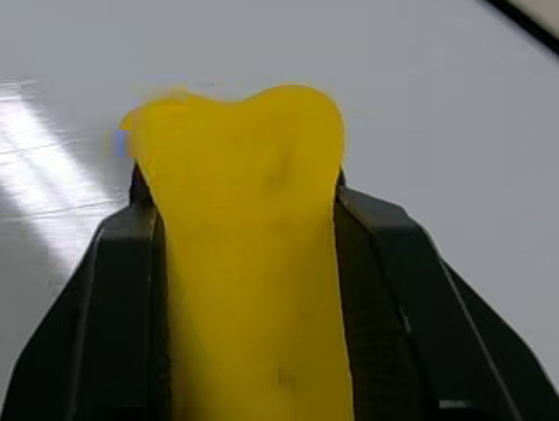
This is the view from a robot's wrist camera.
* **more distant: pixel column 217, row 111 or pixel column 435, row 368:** pixel column 217, row 111
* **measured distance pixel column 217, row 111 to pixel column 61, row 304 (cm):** 4.2
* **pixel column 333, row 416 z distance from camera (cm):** 8.6
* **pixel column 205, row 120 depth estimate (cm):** 10.2
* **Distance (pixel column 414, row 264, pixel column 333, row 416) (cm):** 2.2
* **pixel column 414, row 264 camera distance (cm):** 7.9
